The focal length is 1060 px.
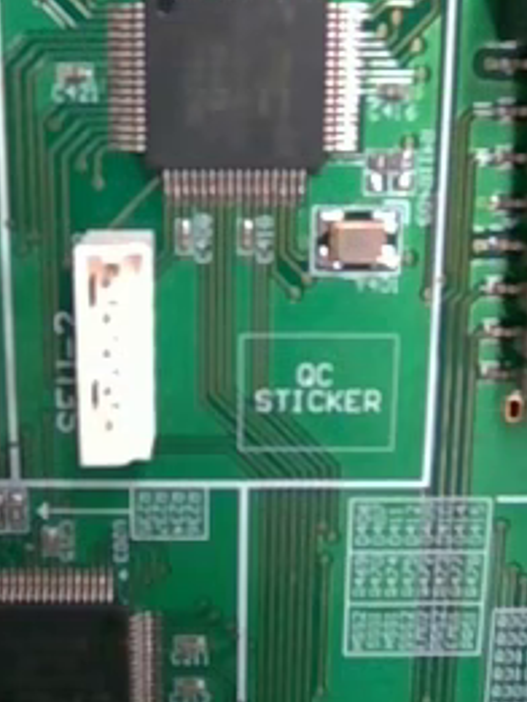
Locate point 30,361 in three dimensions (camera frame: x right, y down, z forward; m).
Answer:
(-0.050, 0.002, 0.224)

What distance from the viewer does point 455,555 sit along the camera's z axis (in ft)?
0.794

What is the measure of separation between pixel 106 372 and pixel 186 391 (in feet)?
0.063

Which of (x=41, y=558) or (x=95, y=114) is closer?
(x=95, y=114)

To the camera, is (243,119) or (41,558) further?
(41,558)

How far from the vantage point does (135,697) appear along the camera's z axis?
0.249 m

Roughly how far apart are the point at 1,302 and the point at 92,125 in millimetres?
42

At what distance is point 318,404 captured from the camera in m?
0.231

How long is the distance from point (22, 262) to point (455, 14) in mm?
100

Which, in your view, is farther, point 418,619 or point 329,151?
point 418,619

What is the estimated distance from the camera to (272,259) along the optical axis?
22.1cm

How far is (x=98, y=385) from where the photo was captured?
0.219 meters

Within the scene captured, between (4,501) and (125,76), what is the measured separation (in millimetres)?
97

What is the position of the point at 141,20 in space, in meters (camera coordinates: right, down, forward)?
(-0.024, -0.065, 0.206)

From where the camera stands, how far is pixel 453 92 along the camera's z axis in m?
0.214

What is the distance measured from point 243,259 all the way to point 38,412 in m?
0.055

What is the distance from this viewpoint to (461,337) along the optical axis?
0.748 feet

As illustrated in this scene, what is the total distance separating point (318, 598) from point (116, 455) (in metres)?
0.059

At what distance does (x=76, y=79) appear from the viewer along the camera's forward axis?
0.208m

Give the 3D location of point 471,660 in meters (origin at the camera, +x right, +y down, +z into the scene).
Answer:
(0.048, 0.072, 0.250)

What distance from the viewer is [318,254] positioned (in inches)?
8.72
